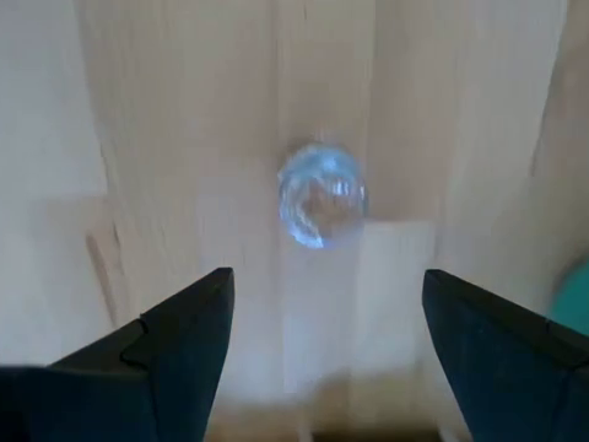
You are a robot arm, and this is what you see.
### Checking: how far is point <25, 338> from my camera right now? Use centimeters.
25.5

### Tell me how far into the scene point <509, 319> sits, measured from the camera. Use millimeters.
74

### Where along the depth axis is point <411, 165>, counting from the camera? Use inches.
8.6

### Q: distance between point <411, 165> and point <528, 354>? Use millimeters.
163

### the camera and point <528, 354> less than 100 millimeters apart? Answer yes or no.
Yes

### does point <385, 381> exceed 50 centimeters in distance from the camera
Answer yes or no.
No

